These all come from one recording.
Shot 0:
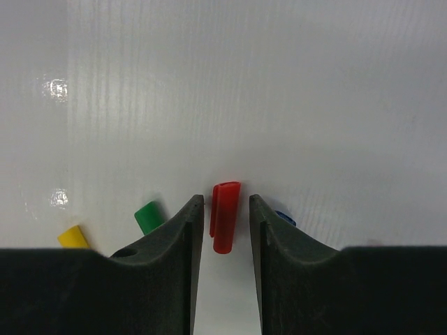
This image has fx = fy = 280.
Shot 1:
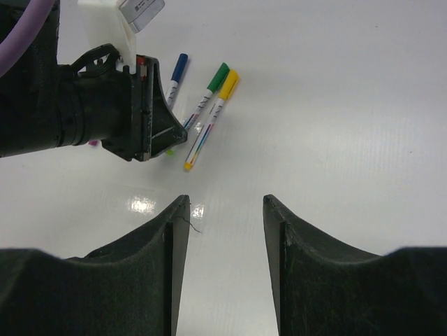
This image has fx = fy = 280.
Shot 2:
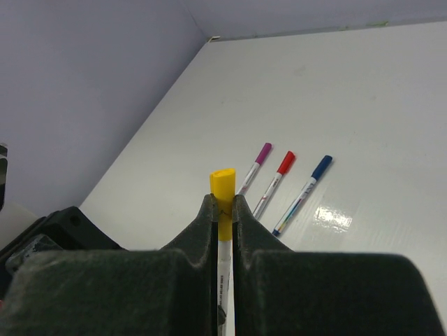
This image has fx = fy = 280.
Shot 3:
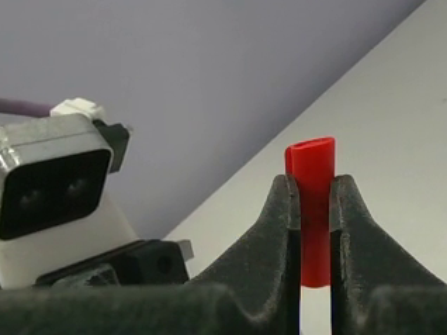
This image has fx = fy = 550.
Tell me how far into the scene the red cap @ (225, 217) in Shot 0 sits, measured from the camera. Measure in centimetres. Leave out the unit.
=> 15.2
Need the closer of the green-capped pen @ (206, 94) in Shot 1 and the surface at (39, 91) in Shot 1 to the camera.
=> surface at (39, 91) in Shot 1
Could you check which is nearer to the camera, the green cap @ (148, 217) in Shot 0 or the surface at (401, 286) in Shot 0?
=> surface at (401, 286) in Shot 0
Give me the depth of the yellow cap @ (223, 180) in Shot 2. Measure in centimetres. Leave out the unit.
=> 13.5
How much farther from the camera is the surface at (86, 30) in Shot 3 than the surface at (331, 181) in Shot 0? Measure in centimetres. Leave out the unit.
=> 58.2
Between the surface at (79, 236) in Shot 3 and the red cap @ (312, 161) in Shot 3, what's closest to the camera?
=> red cap @ (312, 161) in Shot 3
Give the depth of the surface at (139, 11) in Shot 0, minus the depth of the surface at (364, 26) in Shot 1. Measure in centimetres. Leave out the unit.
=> -20.6
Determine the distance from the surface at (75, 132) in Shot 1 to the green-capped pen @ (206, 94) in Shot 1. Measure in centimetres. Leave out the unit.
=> 18.7
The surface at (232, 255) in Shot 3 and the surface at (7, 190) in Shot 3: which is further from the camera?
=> surface at (7, 190) in Shot 3
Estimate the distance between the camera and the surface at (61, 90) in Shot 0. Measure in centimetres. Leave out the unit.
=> 14.5
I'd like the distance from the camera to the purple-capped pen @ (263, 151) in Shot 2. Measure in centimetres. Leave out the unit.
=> 46.7
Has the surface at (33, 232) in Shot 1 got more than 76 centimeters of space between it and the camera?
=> no
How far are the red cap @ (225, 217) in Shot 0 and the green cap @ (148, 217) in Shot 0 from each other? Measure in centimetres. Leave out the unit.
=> 4.3
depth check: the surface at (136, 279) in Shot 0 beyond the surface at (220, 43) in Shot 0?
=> no
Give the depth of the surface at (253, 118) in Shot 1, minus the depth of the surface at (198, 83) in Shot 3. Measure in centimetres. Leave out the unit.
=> -45.7
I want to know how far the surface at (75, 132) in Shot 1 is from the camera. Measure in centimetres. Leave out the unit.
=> 21.7
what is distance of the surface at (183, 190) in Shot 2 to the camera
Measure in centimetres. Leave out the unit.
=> 52.5
